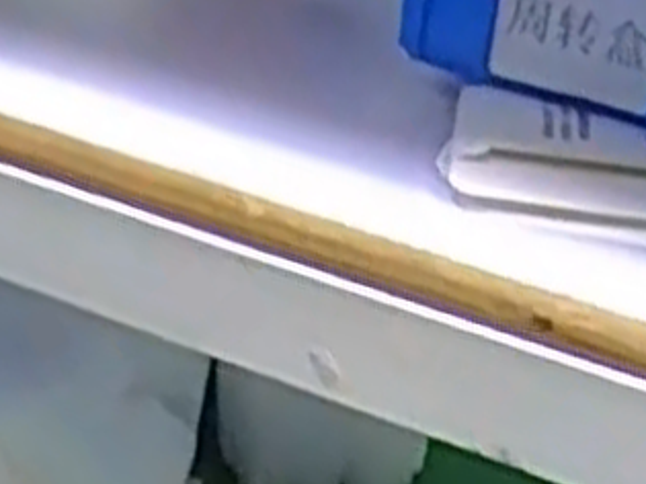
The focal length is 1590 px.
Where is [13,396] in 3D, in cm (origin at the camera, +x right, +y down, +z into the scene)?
(-12.0, 6.0, 63.7)

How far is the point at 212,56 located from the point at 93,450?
0.675 ft

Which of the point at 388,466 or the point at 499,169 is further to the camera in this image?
the point at 388,466

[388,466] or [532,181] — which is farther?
[388,466]

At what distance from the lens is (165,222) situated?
0.477 m

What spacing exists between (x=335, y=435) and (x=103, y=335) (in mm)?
108

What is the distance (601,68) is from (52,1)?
293 mm

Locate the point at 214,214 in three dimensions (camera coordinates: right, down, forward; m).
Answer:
(-0.031, -0.008, 0.456)

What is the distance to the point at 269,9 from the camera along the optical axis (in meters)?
0.732

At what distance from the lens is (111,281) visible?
49.4cm

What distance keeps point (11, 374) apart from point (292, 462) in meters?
0.121

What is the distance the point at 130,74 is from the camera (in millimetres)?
738

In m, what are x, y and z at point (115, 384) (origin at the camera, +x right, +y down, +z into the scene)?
(-0.079, 0.055, 0.624)

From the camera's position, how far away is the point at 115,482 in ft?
2.078

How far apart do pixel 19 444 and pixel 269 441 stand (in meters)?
0.099

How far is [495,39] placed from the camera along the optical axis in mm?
476

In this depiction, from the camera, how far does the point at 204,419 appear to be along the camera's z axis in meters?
0.662

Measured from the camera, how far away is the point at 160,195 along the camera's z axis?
1.540ft

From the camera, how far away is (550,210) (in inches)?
17.15
